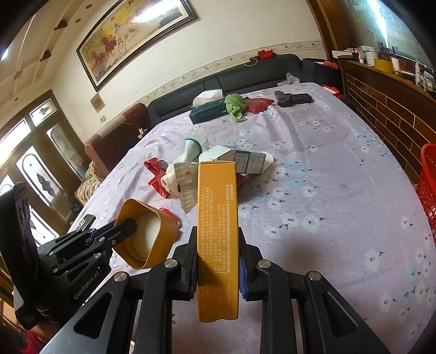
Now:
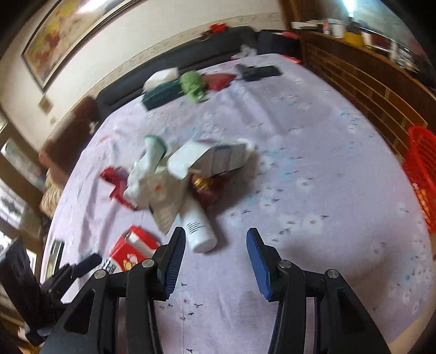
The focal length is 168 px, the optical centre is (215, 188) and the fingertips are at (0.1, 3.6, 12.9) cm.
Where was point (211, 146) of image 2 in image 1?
[233, 149]
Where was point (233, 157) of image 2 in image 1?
[252, 162]
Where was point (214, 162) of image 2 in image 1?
[234, 162]
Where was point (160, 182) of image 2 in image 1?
[190, 170]
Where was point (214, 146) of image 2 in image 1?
[237, 149]
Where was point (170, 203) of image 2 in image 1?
[194, 187]
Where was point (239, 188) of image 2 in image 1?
[253, 189]
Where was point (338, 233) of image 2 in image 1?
[333, 235]
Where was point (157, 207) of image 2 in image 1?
[183, 188]
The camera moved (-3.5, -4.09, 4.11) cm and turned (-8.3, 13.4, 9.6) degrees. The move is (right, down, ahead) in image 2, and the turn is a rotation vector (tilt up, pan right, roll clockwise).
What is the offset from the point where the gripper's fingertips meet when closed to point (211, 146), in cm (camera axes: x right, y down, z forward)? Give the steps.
Match in image 1: (233, 149)
Lens distortion: small
With the camera's turn undone = (233, 149) rotated by (8.3, -13.4, -9.6) degrees = (184, 123)
Parallax in x = 184 - 211 = -27 px
Pixels from centre = 184 - 215 = -31 px
Depth = (focal length * move right - pixels from centre * move ahead) / parallax = (168 * (-3.5) - (-31) * 4.11) / (-27) = (-588 - (-127.41)) / (-27) = -460.59 / (-27) = 17.1 cm
Right of the camera = (x - centre x) * depth / focal length = (211 - 215) * 17.1 / 168 = -0.4 cm
Down from the camera = (y - centre y) * depth / focal length = (146 - 188) * 17.1 / 168 = -4.3 cm
Offset = (right, down, depth) - fingertips = (-0.4, -4.3, 17.1) - (0.1, 3.6, 12.9) = (-0.5, -7.9, 4.2) cm
Between the fingers? no
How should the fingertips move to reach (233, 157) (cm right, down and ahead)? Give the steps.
Match in image 1: (252, 162)
Lens distortion: small
With the camera's turn undone = (252, 162) rotated by (8.3, -13.4, -9.6) degrees = (206, 134)
Parallax in x = 206 - 233 = -27 px
Pixels from centre = 206 - 215 = -9 px
Depth = (focal length * move right - pixels from centre * move ahead) / parallax = (168 * (-3.5) - (-9) * 4.11) / (-27) = (-588 - (-36.99)) / (-27) = -551.01 / (-27) = 20.4 cm
Right of the camera = (x - centre x) * depth / focal length = (233 - 215) * 20.4 / 168 = 2.2 cm
Down from the camera = (y - centre y) * depth / focal length = (157 - 188) * 20.4 / 168 = -3.8 cm
Offset = (right, down, depth) - fingertips = (2.2, -3.8, 20.4) - (0.1, 3.6, 12.9) = (2.1, -7.4, 7.5) cm
Between the fingers? no
